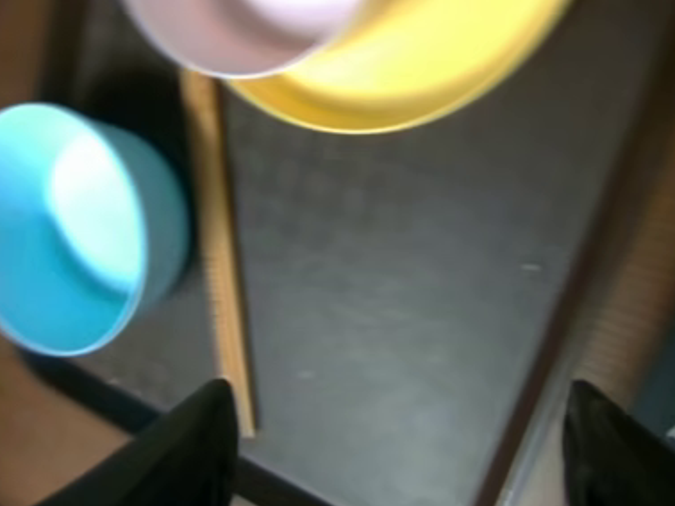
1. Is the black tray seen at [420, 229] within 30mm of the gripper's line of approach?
No
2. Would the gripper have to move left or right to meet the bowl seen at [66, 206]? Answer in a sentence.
Measured against the claw, the bowl seen at [66, 206] lies left.
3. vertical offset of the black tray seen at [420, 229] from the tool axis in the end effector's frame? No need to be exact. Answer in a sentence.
For the arm to point straight at the black tray seen at [420, 229], its up/down shift in the gripper frame is 41mm down.
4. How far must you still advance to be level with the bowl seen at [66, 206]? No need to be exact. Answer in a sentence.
Measured along the approach axis, the fingertips are short of the bowl seen at [66, 206] by 223mm.
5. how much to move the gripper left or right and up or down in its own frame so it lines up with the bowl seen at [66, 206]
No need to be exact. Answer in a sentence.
The in-plane displacement from the gripper axis to the bowl seen at [66, 206] amounts to 184mm left and 56mm down.
